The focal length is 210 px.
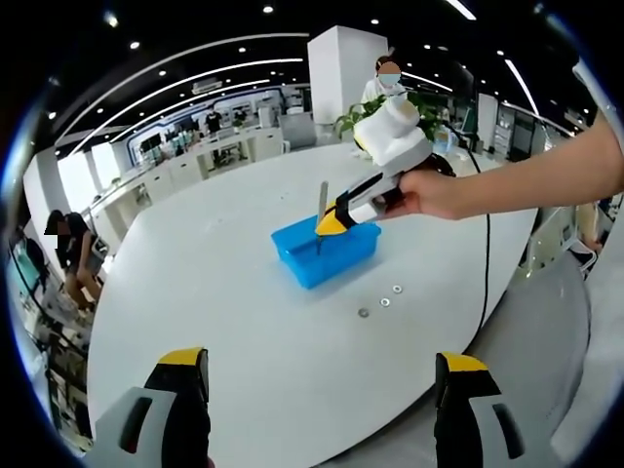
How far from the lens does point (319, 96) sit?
8.547 ft

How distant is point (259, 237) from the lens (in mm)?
456

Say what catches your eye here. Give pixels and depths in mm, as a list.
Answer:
- washers (383, 301): 304 mm

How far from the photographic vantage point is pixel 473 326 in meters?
0.245

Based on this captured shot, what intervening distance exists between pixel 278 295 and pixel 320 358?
0.128 metres

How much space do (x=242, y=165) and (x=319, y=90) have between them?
1.984 metres

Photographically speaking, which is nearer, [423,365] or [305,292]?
[423,365]

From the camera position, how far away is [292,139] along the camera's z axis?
2.232 meters

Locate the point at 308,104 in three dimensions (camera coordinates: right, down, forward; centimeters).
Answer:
(-41.0, -400.3, 444.6)

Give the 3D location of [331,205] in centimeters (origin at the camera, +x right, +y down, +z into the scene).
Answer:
(1.0, -6.9, 28.4)

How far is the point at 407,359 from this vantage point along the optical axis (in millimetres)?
230

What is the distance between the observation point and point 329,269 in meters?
0.332

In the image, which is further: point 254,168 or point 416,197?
point 254,168

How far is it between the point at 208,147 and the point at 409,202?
107.11 inches

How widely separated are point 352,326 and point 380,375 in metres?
0.084

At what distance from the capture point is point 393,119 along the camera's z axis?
0.509 ft

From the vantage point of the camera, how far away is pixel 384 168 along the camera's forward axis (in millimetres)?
192

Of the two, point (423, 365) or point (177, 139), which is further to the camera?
point (177, 139)
